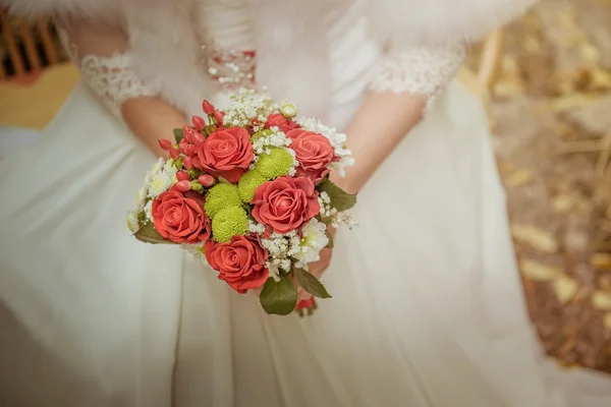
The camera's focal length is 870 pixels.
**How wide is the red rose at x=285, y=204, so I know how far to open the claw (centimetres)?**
Approximately 6.3 centimetres.

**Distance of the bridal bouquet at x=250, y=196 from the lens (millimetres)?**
It's 858 millimetres away.

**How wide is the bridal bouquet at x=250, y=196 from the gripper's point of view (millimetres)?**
Close to 197 millimetres.

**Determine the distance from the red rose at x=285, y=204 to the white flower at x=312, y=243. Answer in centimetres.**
Estimated: 6.0 centimetres.

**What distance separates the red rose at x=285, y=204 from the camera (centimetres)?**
Close to 82.9 centimetres.

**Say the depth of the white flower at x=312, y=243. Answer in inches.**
34.1 inches or so.

